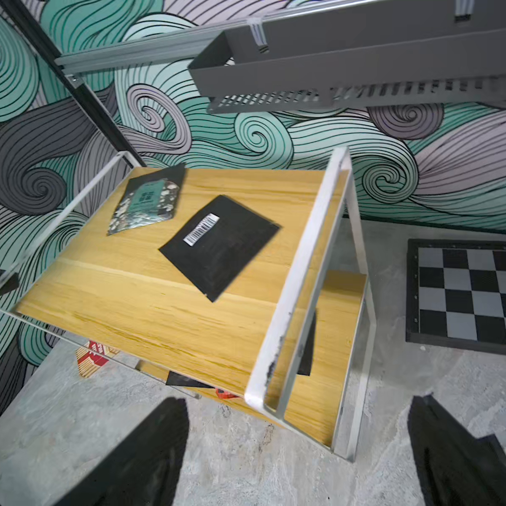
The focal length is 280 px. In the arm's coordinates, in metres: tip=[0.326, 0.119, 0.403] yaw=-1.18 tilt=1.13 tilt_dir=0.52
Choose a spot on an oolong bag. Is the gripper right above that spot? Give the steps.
Oolong bag: pixel (148, 201)
Spot straight below the gripper: (363, 467)
Gap right in the picture ≈ -0.185 m
Gap up in the picture ≈ 0.210 m
Picture right, in the arm's axes = (cos(yaw), sin(yaw)) = (cos(-1.18), sin(-1.18)) = (0.381, -0.925)
Picture up, in the arm's axes = (-sin(yaw), cos(yaw)) = (0.925, 0.381)
Move = gap right × picture right + gap up × picture up = -0.185 × (0.381, -0.925) + 0.210 × (0.925, 0.381) = (0.124, 0.251) m
Goal = tip + move = (0.326, 0.119) + (0.124, 0.251) = (0.450, 0.370) m
Length of the move = √(0.124² + 0.251²) = 0.280 m
Lined up (within 0.02 m)? 0.280 ≥ 0.02, so no
